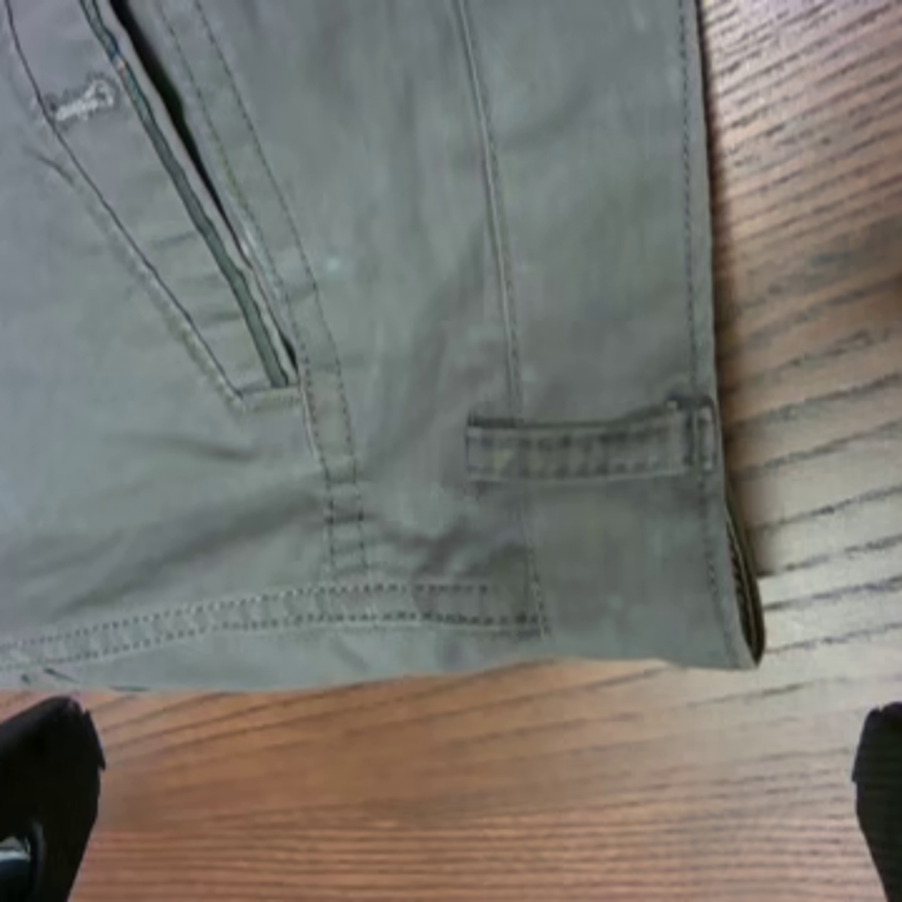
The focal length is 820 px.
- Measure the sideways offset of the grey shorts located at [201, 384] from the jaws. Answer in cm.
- The off-center distance of the grey shorts located at [201, 384] from the gripper centerline is 6.8 centimeters left.
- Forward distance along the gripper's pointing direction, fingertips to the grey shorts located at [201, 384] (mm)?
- For the fingertips to be even with the grey shorts located at [201, 384], the arm must advance 116 millimeters.
